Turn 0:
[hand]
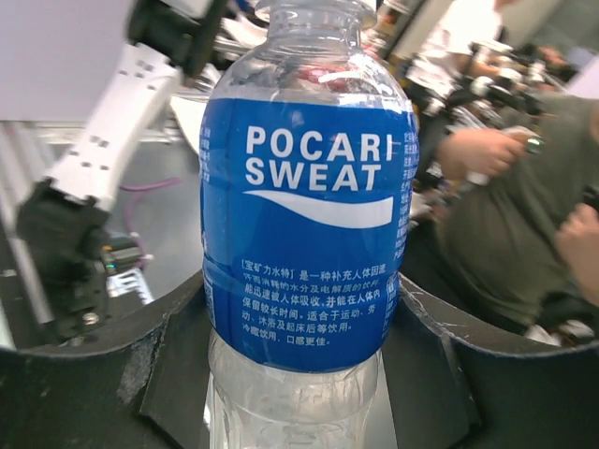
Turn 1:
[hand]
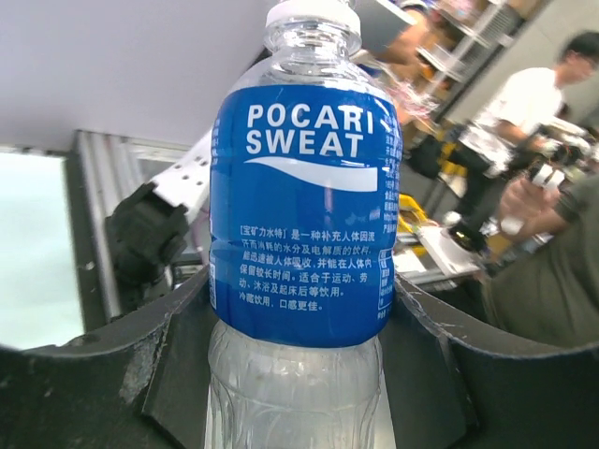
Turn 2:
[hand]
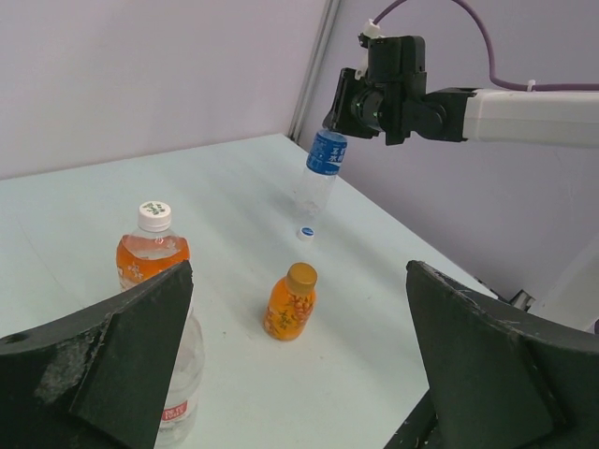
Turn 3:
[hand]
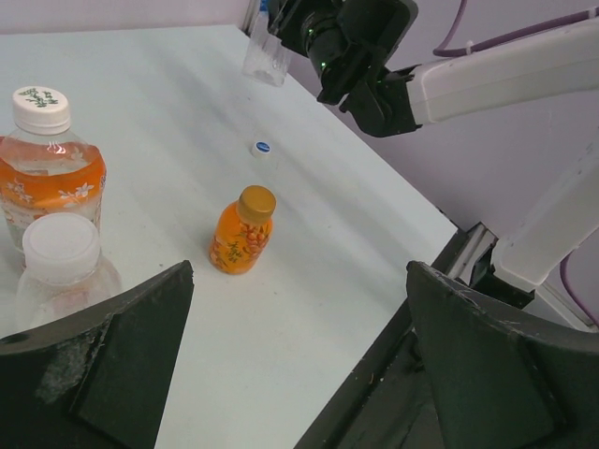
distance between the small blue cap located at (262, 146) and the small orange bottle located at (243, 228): 10.0 in.
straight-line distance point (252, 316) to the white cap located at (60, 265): 11.3 in.
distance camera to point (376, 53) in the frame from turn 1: 39.9 in.
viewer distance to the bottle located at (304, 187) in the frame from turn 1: 3.6 in.
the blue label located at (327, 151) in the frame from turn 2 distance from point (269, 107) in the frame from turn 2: 15.0 in.
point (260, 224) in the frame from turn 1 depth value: 3.8 in.
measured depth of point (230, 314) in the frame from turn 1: 4.1 in.
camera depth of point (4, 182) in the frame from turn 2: 24.2 in.
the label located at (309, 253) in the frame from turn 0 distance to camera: 3.4 in.
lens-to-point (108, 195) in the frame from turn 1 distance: 23.4 in.
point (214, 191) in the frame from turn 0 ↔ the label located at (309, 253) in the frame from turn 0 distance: 1.1 in.
